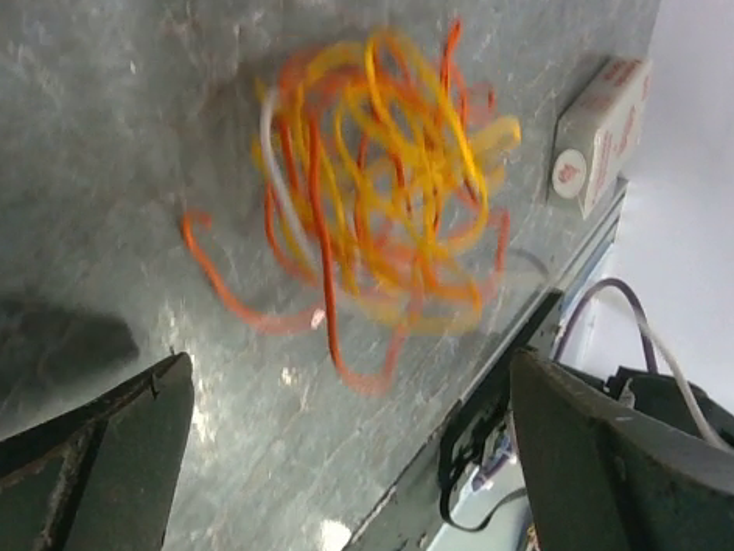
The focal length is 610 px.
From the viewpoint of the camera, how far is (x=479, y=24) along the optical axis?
244mm

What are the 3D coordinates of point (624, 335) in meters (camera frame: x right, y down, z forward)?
(0.302, 0.070, 0.715)

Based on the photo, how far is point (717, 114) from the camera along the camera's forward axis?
22.06 inches

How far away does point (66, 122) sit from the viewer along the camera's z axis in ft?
0.37

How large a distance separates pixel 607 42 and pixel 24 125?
1.316 feet

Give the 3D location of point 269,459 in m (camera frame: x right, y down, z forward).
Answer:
(-0.034, 0.065, 0.214)

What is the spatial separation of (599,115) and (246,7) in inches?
11.13

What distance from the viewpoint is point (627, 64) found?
0.41 m

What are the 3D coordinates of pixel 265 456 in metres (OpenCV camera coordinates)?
(-0.036, 0.063, 0.211)

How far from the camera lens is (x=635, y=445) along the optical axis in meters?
0.09

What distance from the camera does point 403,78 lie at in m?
0.21

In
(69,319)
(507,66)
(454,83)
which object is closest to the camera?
(69,319)

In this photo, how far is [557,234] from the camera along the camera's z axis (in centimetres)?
46.6

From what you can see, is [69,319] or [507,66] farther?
[507,66]

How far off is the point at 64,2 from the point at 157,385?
71 millimetres

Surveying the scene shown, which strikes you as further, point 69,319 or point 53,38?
point 69,319

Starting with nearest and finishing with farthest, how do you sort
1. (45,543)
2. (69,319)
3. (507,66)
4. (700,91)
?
(45,543), (69,319), (507,66), (700,91)

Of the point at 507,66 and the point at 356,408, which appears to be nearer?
the point at 356,408

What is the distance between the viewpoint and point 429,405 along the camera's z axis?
0.34 m

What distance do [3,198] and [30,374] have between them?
38 millimetres

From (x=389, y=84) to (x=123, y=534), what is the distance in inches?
6.02

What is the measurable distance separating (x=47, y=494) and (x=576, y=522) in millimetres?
78

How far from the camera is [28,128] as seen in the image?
108 mm
